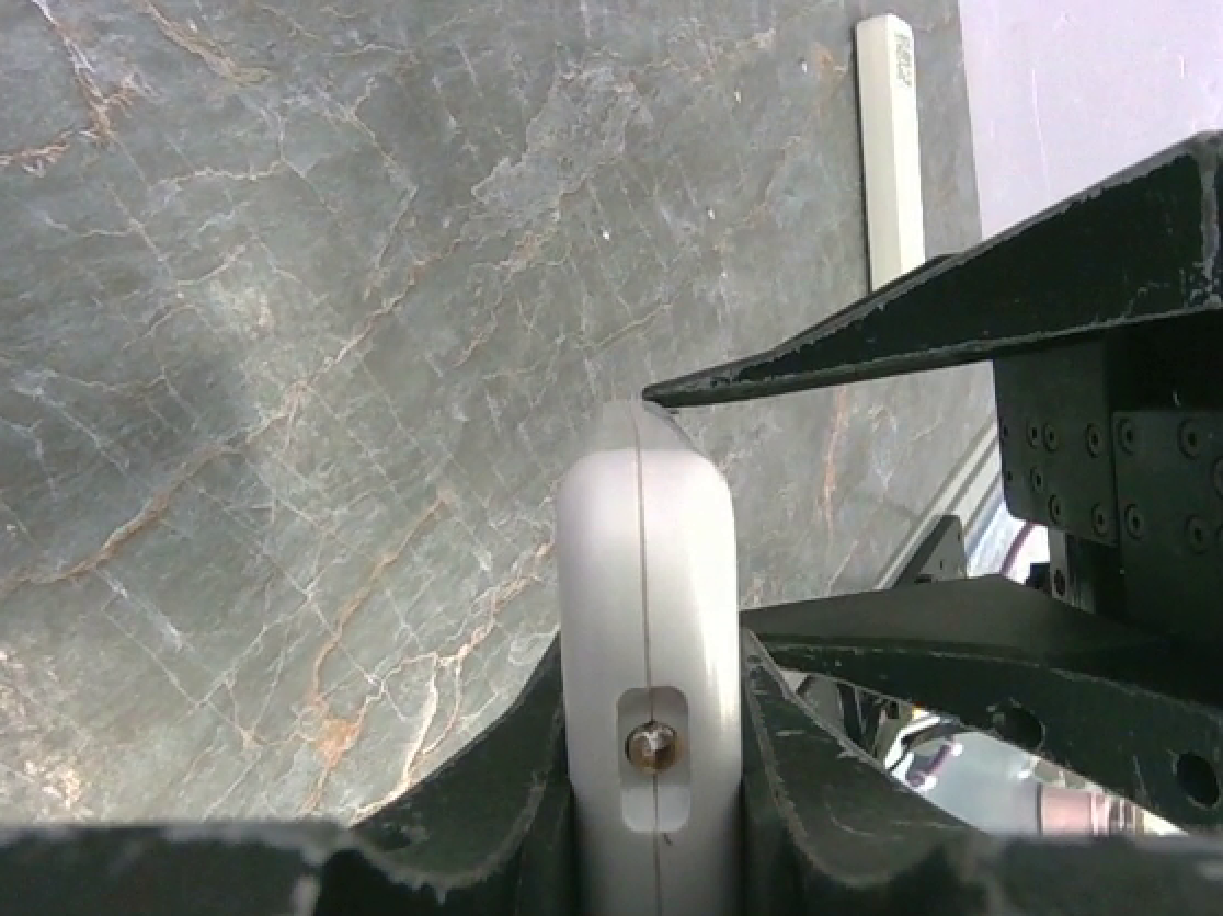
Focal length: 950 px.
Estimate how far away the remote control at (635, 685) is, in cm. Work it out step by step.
True span ≈ 1.6 cm
Opposite edges: (563, 688), (738, 683)
Apparent span = √((738 − 563)² + (688 − 683)²) = 175 px
Depth = focal length × true span / apparent span = 950 × 1.6 / 175 = 8.7 cm
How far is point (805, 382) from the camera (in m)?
0.178
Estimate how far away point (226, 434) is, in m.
0.204
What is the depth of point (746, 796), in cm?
8.9
